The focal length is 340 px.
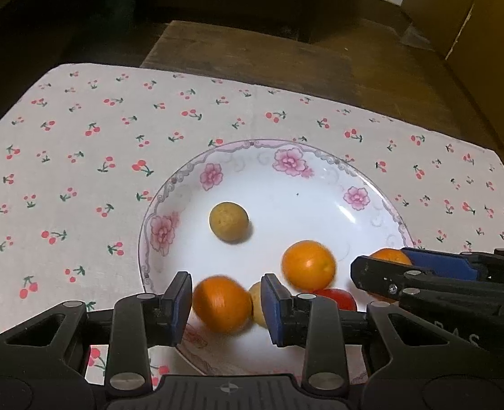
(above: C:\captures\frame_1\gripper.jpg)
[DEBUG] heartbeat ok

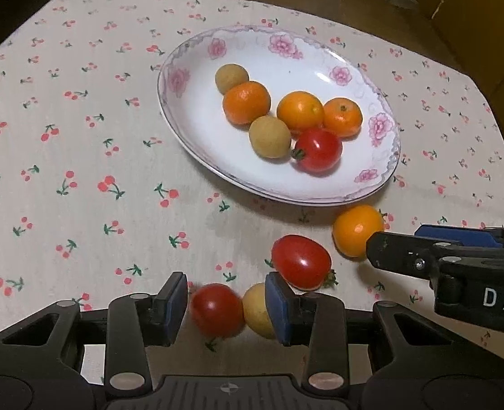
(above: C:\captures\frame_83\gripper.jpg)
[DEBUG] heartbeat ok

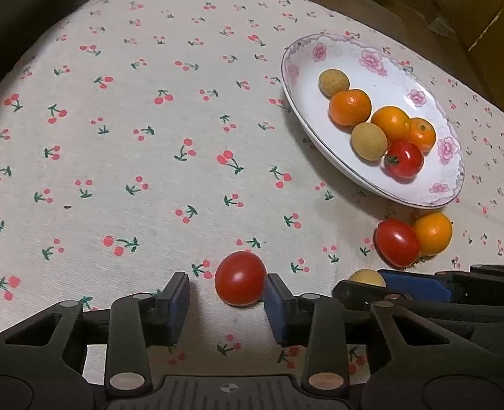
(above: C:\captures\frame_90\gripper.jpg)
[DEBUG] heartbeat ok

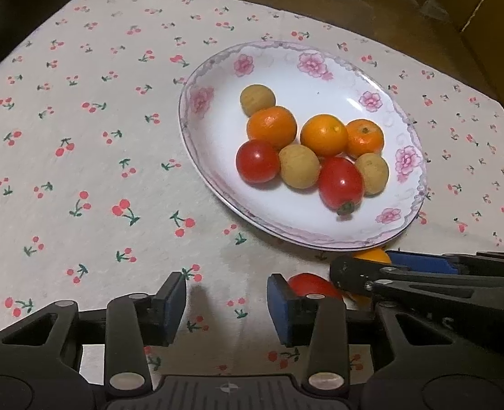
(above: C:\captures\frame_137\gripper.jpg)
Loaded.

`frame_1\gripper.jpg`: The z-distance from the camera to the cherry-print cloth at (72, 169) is two hundred forty-five millimetres.
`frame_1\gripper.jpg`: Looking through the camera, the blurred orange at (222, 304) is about one hundred sixty-eight millimetres away.
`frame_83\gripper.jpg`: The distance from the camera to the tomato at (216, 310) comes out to one hundred sixty-three millimetres.
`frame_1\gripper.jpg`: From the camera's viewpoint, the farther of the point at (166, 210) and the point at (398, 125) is the point at (398, 125).
